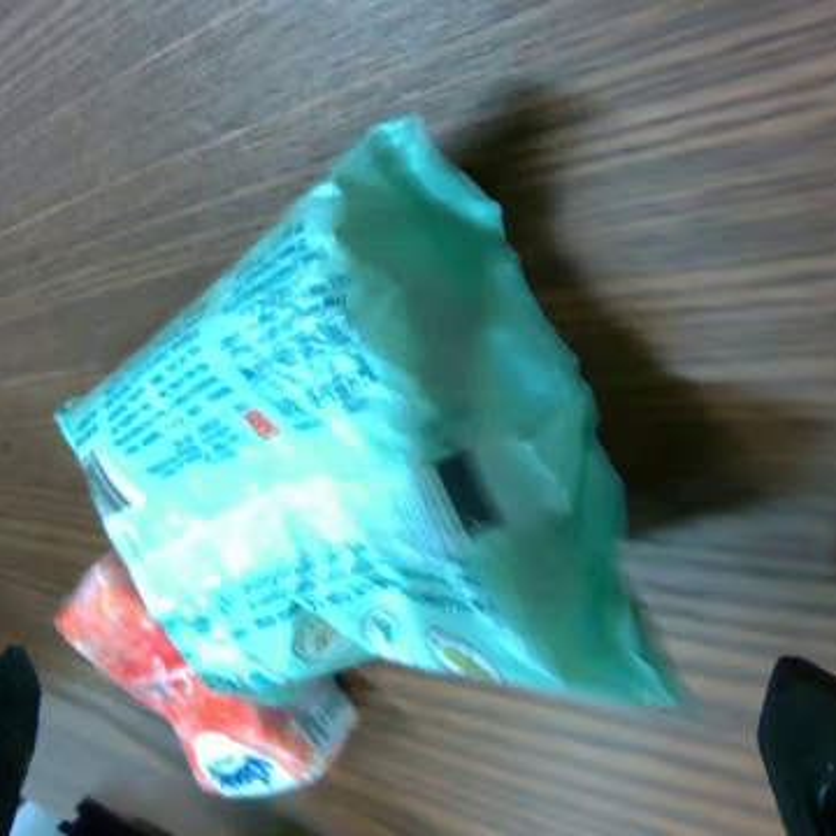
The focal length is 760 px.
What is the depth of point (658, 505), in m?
0.12
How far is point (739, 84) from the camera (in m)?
0.08
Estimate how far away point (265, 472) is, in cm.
11.4
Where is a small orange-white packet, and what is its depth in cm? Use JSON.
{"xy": [258, 751], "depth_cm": 17.9}
